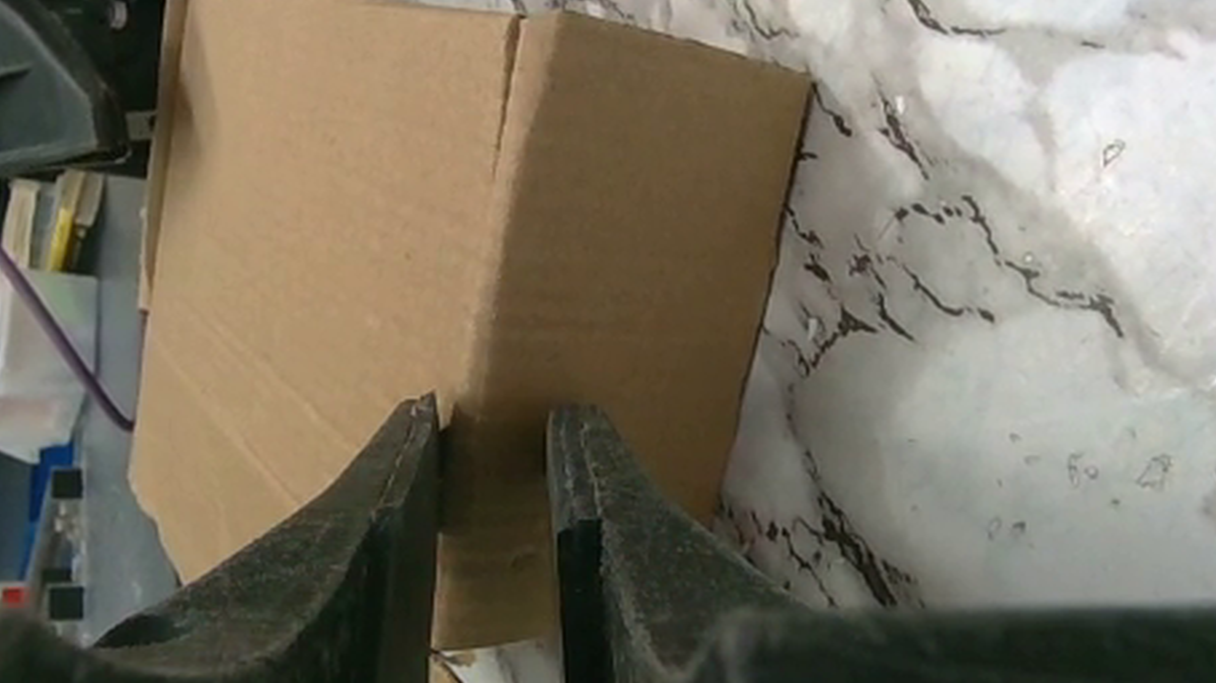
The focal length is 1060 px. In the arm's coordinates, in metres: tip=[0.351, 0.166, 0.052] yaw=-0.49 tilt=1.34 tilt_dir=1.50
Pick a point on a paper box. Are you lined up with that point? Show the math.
Paper box: at (504, 212)
Where the gripper would land if it went straight down: (514, 421)
Offset right in the image ≈ 0.014 m
Offset up in the image ≈ 0.025 m
Image right, in the arm's axes = (cos(yaw), sin(yaw)) = (cos(-0.49), sin(-0.49)) = (0.882, -0.471)
Image up, in the arm's axes = (-sin(yaw), cos(yaw)) = (0.471, 0.882)
Move = offset right × image right + offset up × image up = 0.014 × (0.882, -0.471) + 0.025 × (0.471, 0.882) = (0.024, 0.015) m
New position = tip + move = (0.351, 0.166) + (0.024, 0.015) = (0.375, 0.181) m
Distance to move = √(0.024² + 0.015²) = 0.028 m
Lined up (within 0.02 m)? 0.028 ≥ 0.02, so no
